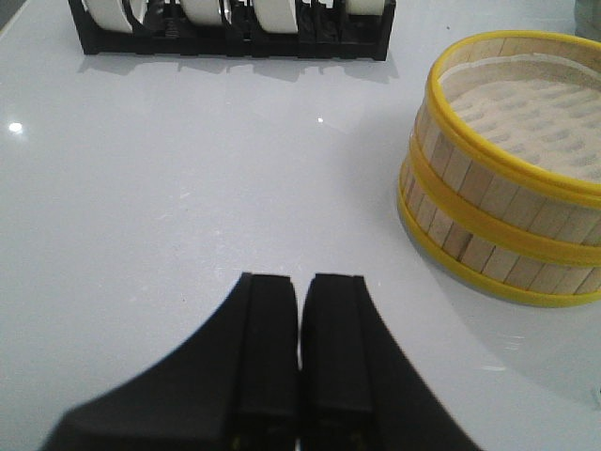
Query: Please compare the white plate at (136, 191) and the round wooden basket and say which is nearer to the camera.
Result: The round wooden basket is nearer the lens.
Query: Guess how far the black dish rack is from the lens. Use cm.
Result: Its depth is about 62.9 cm.
